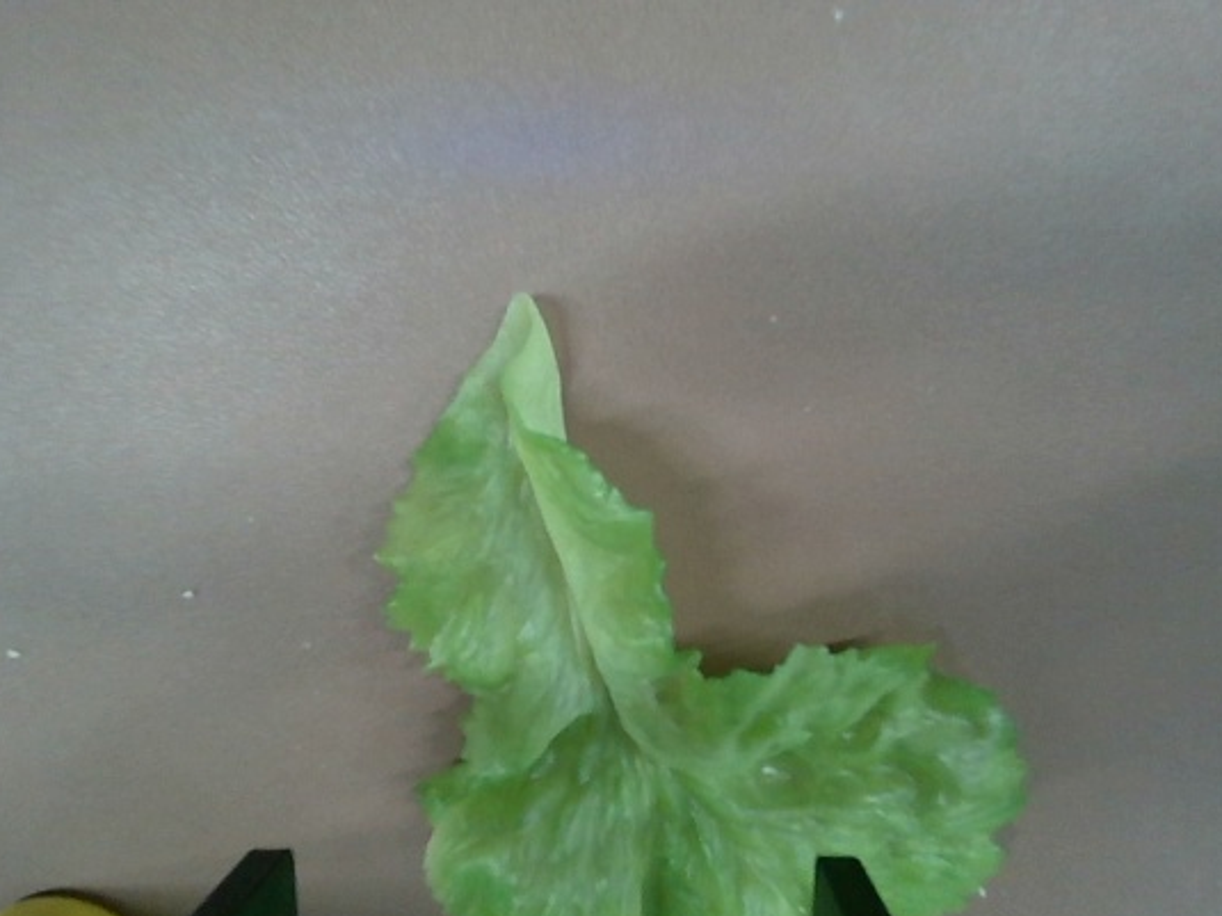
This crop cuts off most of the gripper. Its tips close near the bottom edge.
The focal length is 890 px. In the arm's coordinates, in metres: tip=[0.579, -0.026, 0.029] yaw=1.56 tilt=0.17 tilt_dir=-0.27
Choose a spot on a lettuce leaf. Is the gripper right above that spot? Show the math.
Lettuce leaf: at (638, 789)
Where the gripper would land: (570, 821)
Error right in the picture ~ 0.014 m
Error up in the picture ~ 0.005 m
Picture right, in the arm's axes = (cos(yaw), sin(yaw)) = (cos(1.56), sin(1.56)) = (0.011, 1.000)
Picture up, in the arm's axes = (-sin(yaw), cos(yaw)) = (-1.000, 0.011)
Move = error right * picture right + error up * picture up = 0.014 * (0.011, 1.000) + 0.005 * (-1.000, 0.011) = (-0.005, 0.014) m
Target = tip + move = (0.579, -0.026) + (-0.005, 0.014) = (0.574, -0.012) m
Distance to move = sqrt((-0.005)**2 + 0.014**2) = 0.015 m
Lined up (within 0.02 m)? 0.015 < 0.02, so yes
